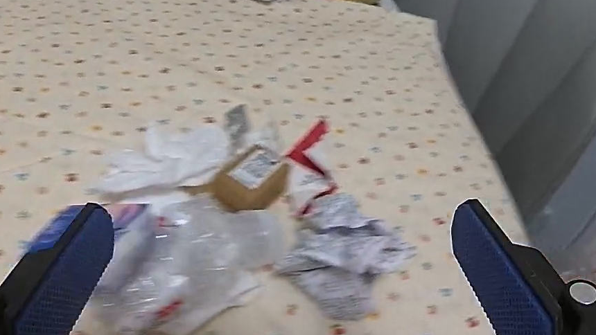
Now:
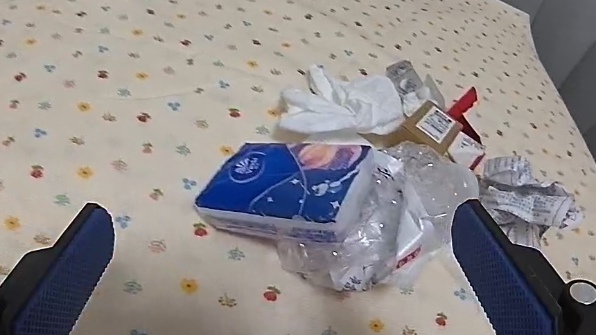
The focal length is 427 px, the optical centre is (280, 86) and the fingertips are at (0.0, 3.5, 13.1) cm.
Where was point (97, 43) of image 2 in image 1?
out of view
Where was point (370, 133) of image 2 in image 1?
[183, 186]
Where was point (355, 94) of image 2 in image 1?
[167, 150]
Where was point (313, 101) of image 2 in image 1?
[131, 161]
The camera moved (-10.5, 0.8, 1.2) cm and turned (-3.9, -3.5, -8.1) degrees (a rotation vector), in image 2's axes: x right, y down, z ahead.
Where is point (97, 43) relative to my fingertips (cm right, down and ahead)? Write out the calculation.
Match in image 1: out of view, so can't triangulate
Depth by eye ~ 28.2 cm
Right of the camera ~ -12.9 cm
Down from the camera ~ -3.0 cm
From the fingertips = (right, down, depth) - fingertips = (-12.9, -3.0, 28.2) - (0.0, 3.5, 13.1) = (-12.9, -6.5, 15.1) cm
Would closing now pinch that exact spot? no
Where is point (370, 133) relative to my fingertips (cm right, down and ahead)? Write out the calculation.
Match in image 1: (183, 186)
Lens distortion: small
With the camera's turn undone = (183, 186) rotated by (3.9, 3.5, 8.1) degrees = (200, 142)
Parallax in x = 200 - 370 = -170 px
Pixels from centre = 200 - 280 = -80 px
Depth = (focal length * move right - pixels from centre * move ahead) / parallax = (427 * (-10.5) - (-80) * 1.2) / (-170) = (-4483.5 - (-96)) / (-170) = -4387.5 / (-170) = 25.8 cm
Right of the camera ~ 5.6 cm
Down from the camera ~ 2.9 cm
From the fingertips = (right, down, depth) - fingertips = (5.6, 2.9, 25.8) - (0.0, 3.5, 13.1) = (5.6, -0.6, 12.7) cm
Would closing now pinch that exact spot? no
